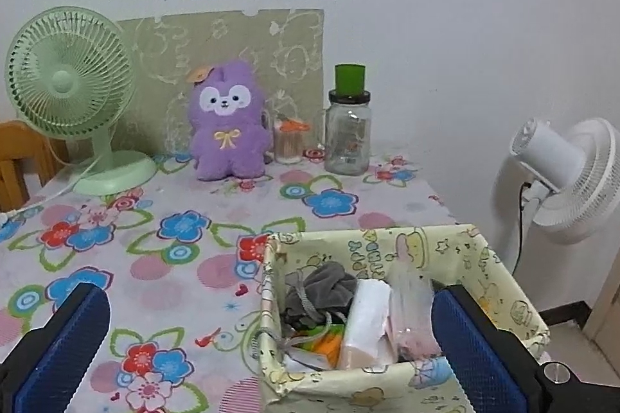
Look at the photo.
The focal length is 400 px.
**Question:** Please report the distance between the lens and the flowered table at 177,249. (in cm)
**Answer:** Roughly 49.4 centimeters.

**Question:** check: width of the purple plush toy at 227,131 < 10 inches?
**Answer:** Yes.

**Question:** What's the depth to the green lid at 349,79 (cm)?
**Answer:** Roughly 62.9 centimeters.

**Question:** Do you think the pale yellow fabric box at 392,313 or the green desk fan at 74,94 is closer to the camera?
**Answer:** The pale yellow fabric box.

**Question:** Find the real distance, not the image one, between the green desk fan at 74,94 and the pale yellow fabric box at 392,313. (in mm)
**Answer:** Roughly 514 millimeters.

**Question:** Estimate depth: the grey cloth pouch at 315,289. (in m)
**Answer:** Roughly 0.294 meters.

